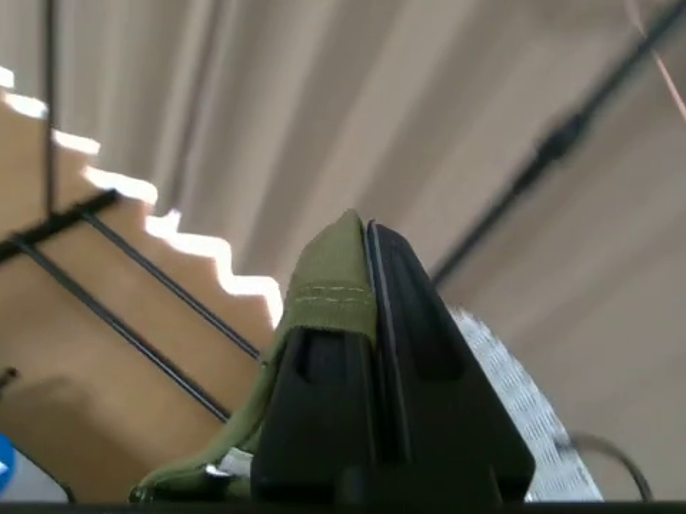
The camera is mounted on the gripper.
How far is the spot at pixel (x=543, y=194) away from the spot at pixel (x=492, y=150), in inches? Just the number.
4.3
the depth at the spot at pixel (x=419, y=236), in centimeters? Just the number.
88.7
